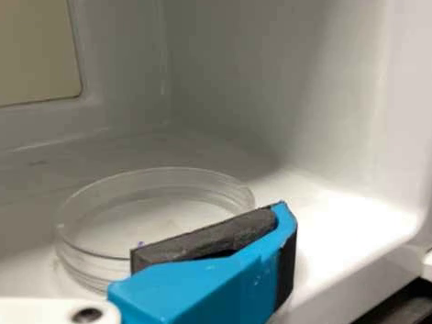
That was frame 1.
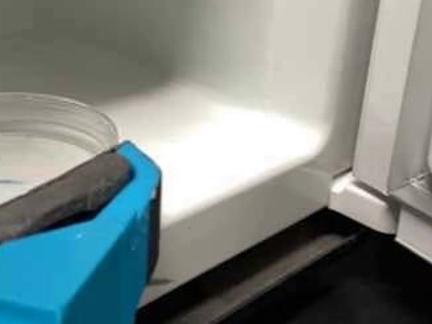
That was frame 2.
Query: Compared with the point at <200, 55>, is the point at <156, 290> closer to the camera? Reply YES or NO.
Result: YES
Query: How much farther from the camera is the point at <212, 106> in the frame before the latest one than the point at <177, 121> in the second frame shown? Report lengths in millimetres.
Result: 62 mm
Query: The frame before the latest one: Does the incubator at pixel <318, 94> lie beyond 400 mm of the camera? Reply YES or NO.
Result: NO
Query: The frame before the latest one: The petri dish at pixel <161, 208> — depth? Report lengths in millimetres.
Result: 235 mm
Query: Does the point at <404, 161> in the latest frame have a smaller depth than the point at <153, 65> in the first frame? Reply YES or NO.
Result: YES
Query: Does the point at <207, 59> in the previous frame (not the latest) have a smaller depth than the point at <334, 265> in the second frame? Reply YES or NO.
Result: NO
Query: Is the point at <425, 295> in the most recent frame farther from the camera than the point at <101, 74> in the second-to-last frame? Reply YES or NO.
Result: NO
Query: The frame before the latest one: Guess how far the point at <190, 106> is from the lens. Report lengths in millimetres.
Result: 369 mm
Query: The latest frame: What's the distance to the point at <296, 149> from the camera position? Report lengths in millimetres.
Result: 259 mm
